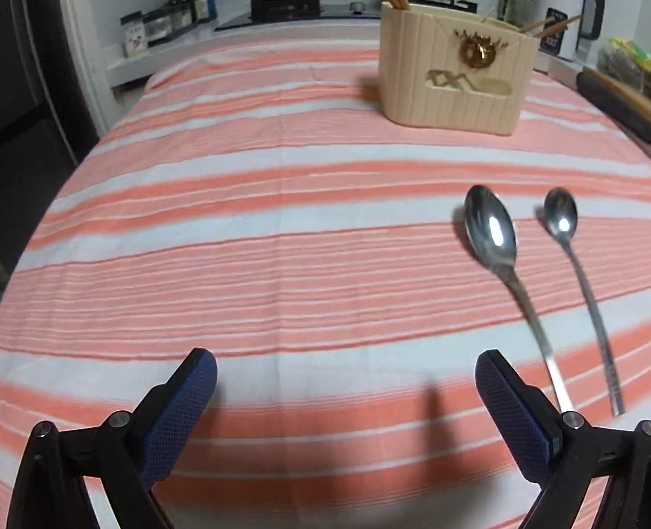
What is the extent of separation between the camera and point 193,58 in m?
0.477

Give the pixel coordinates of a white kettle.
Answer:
(566, 11)

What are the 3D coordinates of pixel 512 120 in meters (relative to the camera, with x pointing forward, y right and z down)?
(0.284, 0.207, -0.162)

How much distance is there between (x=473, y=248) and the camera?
197 mm

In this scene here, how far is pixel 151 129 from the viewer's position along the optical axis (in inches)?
13.29

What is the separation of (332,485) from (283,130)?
299 mm

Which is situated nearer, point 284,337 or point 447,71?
point 284,337

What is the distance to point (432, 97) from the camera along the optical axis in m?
0.276

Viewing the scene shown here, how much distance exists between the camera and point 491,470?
0.363 ft

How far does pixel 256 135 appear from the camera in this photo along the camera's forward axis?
29.5 centimetres

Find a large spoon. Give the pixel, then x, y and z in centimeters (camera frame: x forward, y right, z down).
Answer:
(493,236), at (18.3, 10.7, -1.8)

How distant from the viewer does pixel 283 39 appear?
498 millimetres

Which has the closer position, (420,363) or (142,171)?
(420,363)

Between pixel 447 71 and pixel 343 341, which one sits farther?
pixel 447 71

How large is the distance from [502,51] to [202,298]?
0.336 meters

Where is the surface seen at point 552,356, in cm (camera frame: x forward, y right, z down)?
(14.3, 12.9, 5.3)

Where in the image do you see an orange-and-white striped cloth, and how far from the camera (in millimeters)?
(243,240), 208 millimeters

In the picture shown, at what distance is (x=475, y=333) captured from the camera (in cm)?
15.8

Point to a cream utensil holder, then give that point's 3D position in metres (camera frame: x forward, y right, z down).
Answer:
(454, 71), at (0.249, 0.123, -0.189)

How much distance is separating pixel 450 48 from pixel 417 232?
0.624ft

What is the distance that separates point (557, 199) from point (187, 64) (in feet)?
2.034

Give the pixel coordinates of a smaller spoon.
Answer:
(563, 223)
